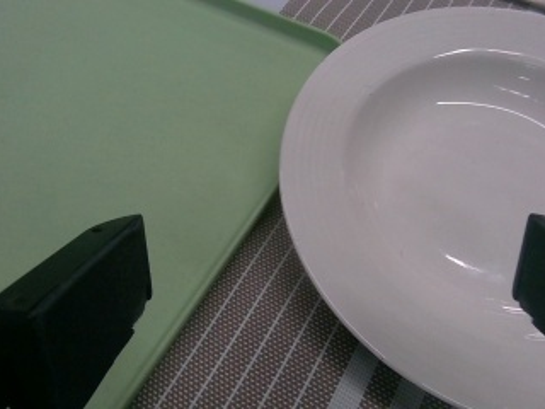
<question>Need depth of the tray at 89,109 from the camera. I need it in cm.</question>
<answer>23.8 cm</answer>
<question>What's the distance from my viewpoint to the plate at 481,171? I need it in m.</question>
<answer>0.192 m</answer>
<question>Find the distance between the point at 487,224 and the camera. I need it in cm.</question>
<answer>17.9 cm</answer>
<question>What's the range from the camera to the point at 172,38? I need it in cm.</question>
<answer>26.2 cm</answer>
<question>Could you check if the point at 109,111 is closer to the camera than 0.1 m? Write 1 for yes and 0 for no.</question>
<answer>0</answer>
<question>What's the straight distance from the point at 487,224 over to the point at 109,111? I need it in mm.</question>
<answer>227 mm</answer>
